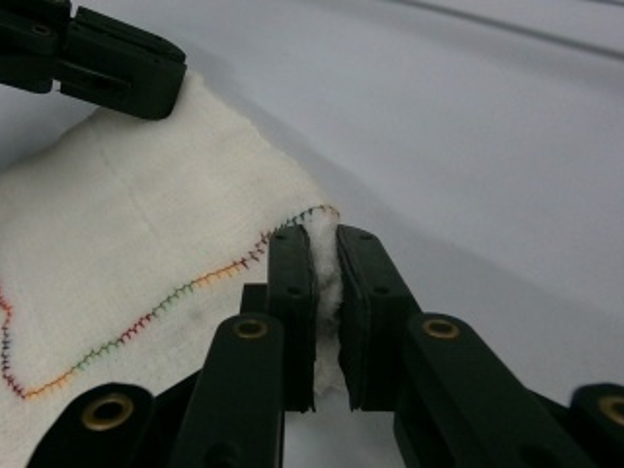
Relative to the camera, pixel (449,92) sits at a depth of 14.4 cm.
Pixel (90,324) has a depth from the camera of 11.4 cm.
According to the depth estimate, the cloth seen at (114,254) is 12.9 cm from the camera.
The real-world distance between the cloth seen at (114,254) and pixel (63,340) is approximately 2.9 cm.
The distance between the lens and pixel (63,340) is 11.5 cm.
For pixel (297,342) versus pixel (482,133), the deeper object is pixel (482,133).
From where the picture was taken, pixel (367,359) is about 7.5 cm away.
